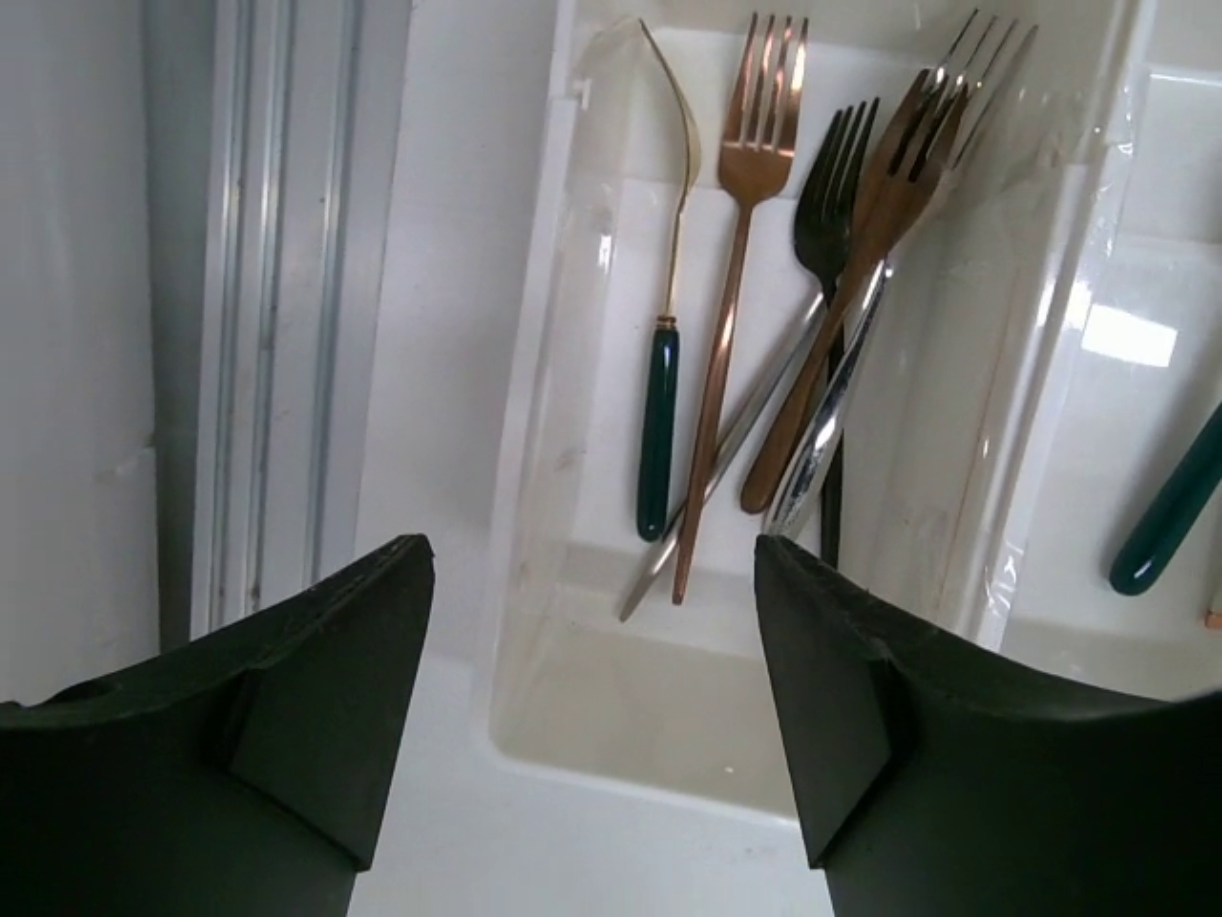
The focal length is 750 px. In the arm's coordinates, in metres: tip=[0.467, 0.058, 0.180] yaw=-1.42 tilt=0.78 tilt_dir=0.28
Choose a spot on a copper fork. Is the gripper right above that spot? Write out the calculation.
Copper fork: at (760, 123)
Spot straight below the gripper: (650, 468)
Gap right in the picture ≈ 0.041 m
Gap up in the picture ≈ 0.126 m
Picture right, in the arm's axes = (cos(yaw), sin(yaw)) = (cos(-1.42), sin(-1.42)) = (0.150, -0.989)
Picture up, in the arm's axes = (-sin(yaw), cos(yaw)) = (0.989, 0.150)
Move = gap right · picture right + gap up · picture up = 0.041 · (0.150, -0.989) + 0.126 · (0.989, 0.150) = (0.131, -0.022) m
Goal = tip + move = (0.467, 0.058) + (0.131, -0.022) = (0.598, 0.036) m
Distance to move = √(0.131² + (-0.022)²) = 0.133 m
Lined up (within 0.02 m)? 0.133 ≥ 0.02, so no
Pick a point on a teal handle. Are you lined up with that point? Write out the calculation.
Teal handle: at (663, 354)
Spot straight below the gripper: (650, 468)
Gap right in the picture ≈ 0.006 m
Gap up in the picture ≈ 0.044 m
Picture right, in the arm's axes = (cos(yaw), sin(yaw)) = (cos(-1.42), sin(-1.42)) = (0.150, -0.989)
Picture up, in the arm's axes = (-sin(yaw), cos(yaw)) = (0.989, 0.150)
Move = gap right · picture right + gap up · picture up = 0.006 · (0.150, -0.989) + 0.044 · (0.989, 0.150) = (0.044, 0.001) m
Goal = tip + move = (0.467, 0.058) + (0.044, 0.001) = (0.511, 0.059) m
Distance to move = √(0.044² + 0.001²) = 0.044 m
Lined up (within 0.02 m)? 0.044 ≥ 0.02, so no
